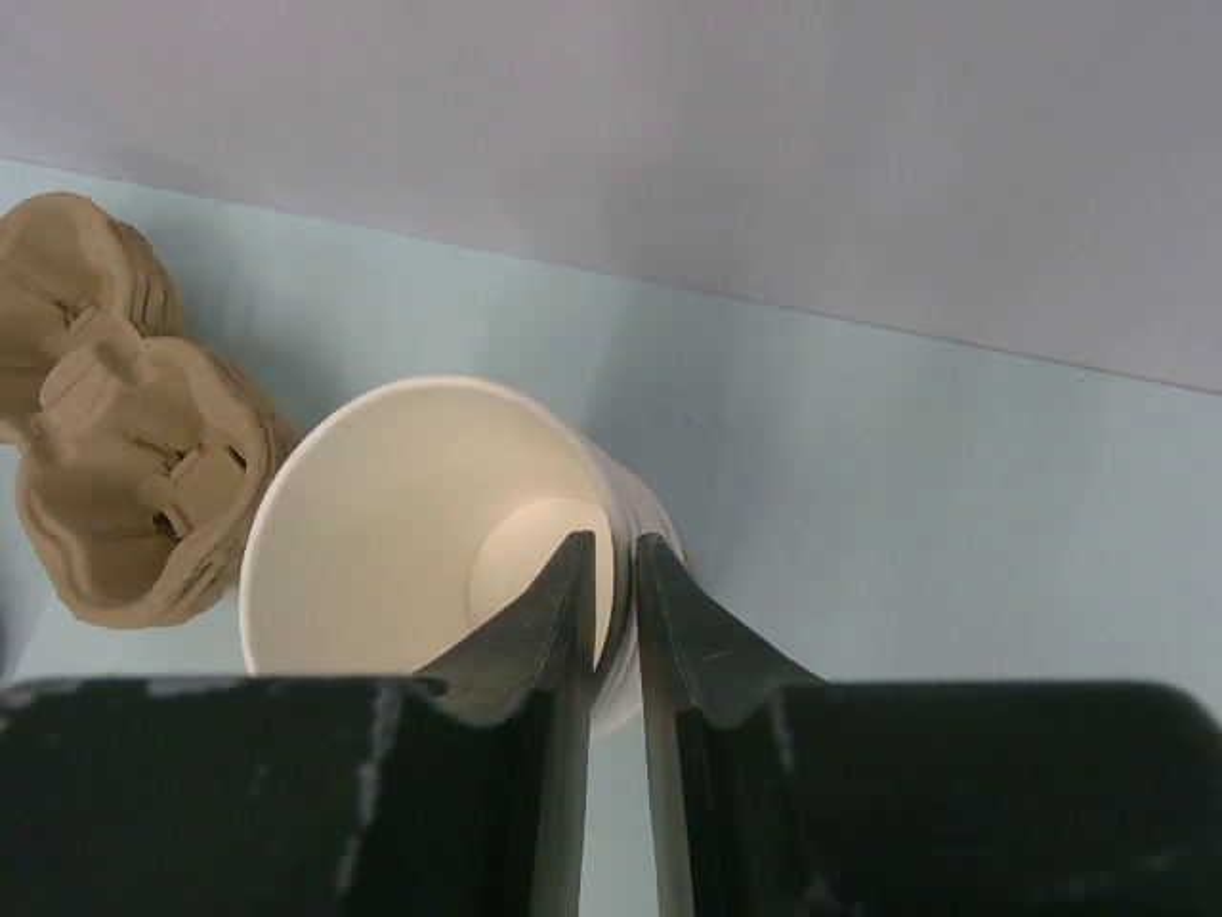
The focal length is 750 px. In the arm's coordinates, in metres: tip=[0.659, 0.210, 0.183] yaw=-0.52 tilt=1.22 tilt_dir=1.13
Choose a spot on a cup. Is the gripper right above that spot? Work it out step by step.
Cup: pixel (430, 497)
Going straight down, the gripper lands at: (613, 547)
Error right in the image: about -0.054 m
Error up in the image: about 0.021 m
Image right, in the arm's axes = (cos(yaw), sin(yaw)) = (cos(-0.52), sin(-0.52)) = (0.868, -0.497)
Image up, in the arm's axes = (-sin(yaw), cos(yaw)) = (0.497, 0.868)
Move = error right * image right + error up * image up = -0.054 * (0.868, -0.497) + 0.021 * (0.497, 0.868) = (-0.036, 0.045) m
Target = tip + move = (0.659, 0.210) + (-0.036, 0.045) = (0.623, 0.255) m
Length of the move = sqrt((-0.036)^2 + 0.045^2) = 0.058 m
Lined up (within 0.02 m)? 0.058 >= 0.02, so no
